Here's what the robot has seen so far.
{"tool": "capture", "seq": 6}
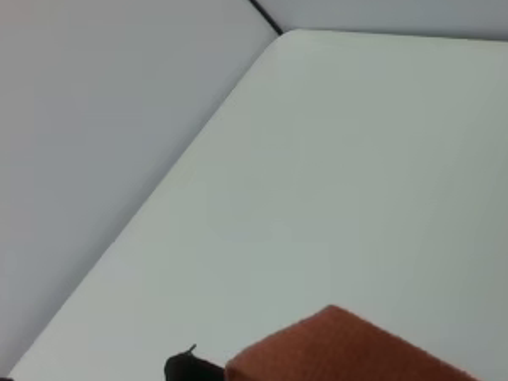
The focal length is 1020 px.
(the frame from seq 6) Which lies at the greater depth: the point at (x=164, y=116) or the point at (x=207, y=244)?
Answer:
The point at (x=164, y=116)
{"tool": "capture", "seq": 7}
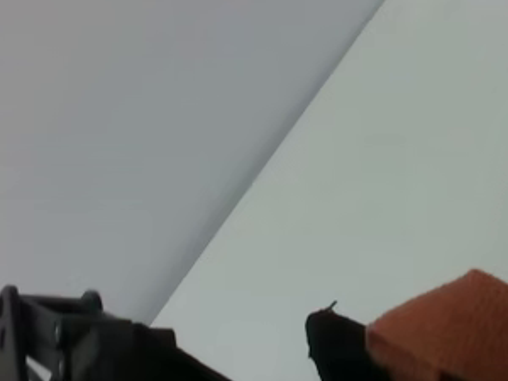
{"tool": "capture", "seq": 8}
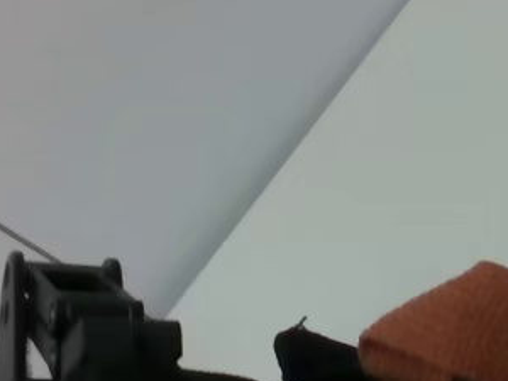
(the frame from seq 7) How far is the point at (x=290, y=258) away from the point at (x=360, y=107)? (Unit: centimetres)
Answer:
About 13.3 cm
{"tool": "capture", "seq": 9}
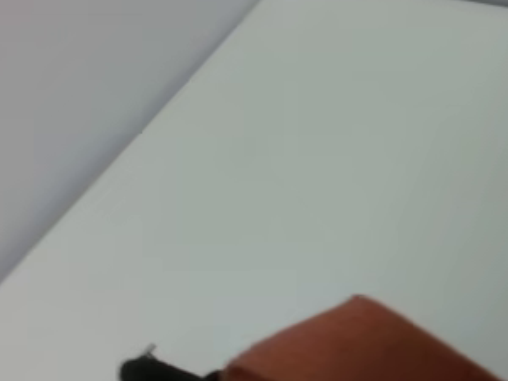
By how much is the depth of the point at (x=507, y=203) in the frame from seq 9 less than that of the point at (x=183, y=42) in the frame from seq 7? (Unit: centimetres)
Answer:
26.1 cm
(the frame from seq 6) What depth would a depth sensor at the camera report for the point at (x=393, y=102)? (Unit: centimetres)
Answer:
About 68.9 cm
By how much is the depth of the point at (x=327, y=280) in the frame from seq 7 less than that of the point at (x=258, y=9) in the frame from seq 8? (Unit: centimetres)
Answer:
11.5 cm
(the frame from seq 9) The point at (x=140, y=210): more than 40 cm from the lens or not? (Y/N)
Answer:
Y
